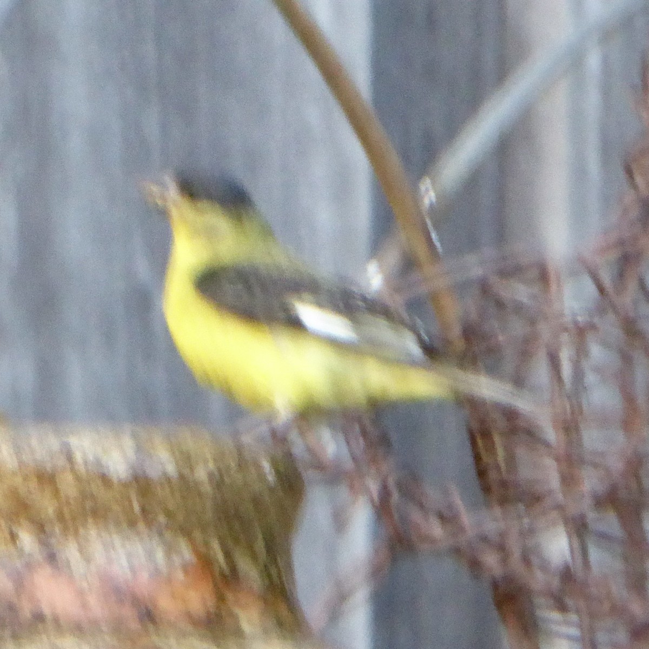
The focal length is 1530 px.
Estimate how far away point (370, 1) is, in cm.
41.5
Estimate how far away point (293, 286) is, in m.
0.369
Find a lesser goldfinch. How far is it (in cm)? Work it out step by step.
Pixel: (285, 317)
Edges: (148, 192), (519, 405)
Apparent size = √((519 - 148)² + (405 - 192)²) = 428 px
Physical size ≈ 10.2 cm
Distance = focal length · physical size / apparent size = 1530 · 10.2 / 428 = 36.5 cm
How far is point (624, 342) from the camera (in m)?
0.271
